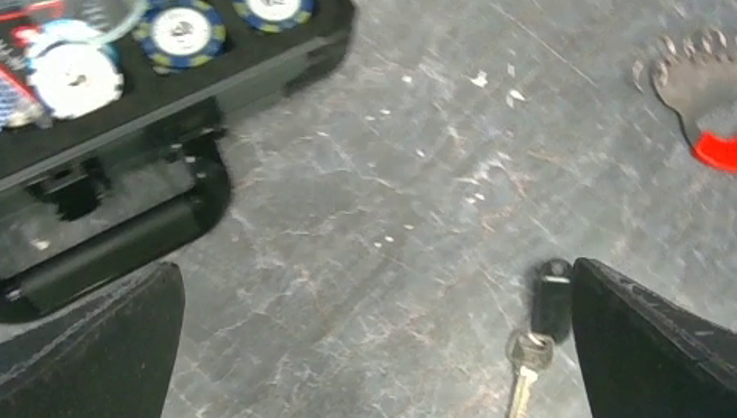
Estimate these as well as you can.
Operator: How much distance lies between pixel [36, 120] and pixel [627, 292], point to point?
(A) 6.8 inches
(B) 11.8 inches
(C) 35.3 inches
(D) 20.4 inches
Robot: (B)
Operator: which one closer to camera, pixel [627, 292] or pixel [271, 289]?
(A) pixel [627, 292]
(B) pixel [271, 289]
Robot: (A)
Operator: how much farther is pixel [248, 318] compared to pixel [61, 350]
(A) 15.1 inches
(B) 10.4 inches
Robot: (B)
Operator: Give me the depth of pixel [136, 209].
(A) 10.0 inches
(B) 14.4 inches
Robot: (B)
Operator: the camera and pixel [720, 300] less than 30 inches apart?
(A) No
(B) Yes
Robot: (B)
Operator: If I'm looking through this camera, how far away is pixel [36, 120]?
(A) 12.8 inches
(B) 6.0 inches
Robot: (A)
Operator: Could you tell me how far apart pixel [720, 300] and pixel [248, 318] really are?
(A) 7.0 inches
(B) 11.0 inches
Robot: (B)
